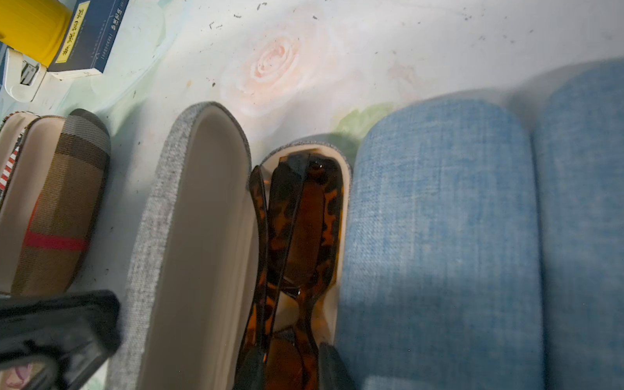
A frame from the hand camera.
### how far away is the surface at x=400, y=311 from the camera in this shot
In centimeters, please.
8.7 centimeters

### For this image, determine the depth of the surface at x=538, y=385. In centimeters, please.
7.6 centimeters

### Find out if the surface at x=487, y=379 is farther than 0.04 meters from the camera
yes

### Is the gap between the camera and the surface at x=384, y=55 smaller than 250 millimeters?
yes

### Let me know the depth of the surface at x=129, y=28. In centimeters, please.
30.8 centimeters

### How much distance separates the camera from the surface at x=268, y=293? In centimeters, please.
11.4 centimeters

